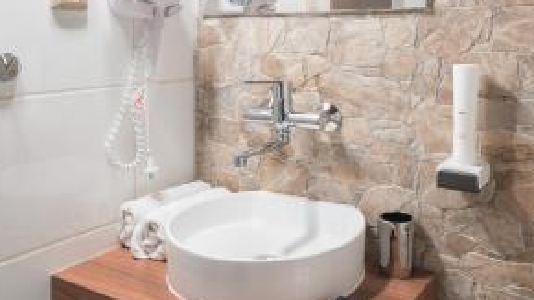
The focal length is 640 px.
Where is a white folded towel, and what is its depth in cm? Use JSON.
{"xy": [159, 218], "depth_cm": 134.4}
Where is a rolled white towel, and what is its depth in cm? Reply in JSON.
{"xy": [159, 219], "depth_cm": 134.2}
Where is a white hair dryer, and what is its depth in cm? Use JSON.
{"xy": [150, 8], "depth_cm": 141.3}
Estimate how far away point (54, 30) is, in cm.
127.3
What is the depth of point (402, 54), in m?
1.30
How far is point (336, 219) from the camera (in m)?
1.35
